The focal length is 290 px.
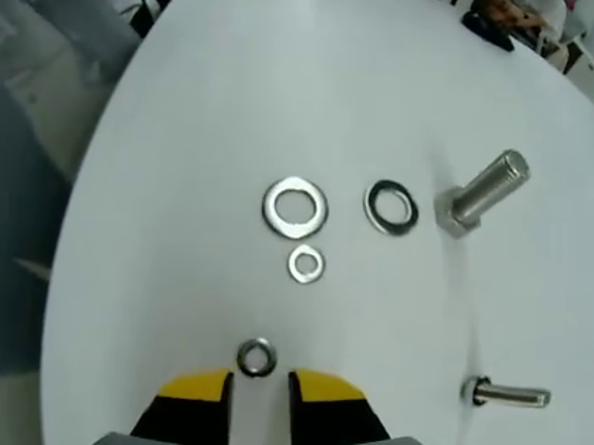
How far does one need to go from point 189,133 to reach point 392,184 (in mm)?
128

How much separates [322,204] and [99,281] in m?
0.128

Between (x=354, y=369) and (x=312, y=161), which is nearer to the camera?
(x=354, y=369)

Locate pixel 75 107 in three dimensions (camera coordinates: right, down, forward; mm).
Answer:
(-177, -102, 175)

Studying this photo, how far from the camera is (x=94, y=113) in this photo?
190mm

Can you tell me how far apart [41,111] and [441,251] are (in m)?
0.294

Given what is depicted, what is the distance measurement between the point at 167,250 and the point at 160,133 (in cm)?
8.1

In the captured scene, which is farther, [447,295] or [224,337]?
[447,295]

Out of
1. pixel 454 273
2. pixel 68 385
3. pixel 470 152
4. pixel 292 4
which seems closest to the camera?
pixel 68 385

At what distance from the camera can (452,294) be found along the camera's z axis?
0.147 meters

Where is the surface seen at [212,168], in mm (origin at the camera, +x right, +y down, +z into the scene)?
(-47, -31, 158)

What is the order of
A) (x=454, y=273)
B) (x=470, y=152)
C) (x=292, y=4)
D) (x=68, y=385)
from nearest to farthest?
(x=68, y=385) < (x=454, y=273) < (x=470, y=152) < (x=292, y=4)

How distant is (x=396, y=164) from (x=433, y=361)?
0.118 m

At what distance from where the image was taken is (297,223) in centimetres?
15.1

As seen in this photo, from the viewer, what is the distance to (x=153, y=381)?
0.363 ft

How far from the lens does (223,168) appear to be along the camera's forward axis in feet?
0.521

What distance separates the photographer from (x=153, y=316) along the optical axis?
0.404 feet

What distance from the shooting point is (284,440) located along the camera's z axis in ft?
0.355

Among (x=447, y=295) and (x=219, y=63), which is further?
(x=219, y=63)

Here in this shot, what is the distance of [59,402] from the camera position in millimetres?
94

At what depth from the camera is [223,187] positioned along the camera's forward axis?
0.506 ft

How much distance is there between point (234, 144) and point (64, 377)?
0.553 feet

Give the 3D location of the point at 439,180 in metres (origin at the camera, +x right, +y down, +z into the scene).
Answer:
(0.095, -0.029, 0.176)
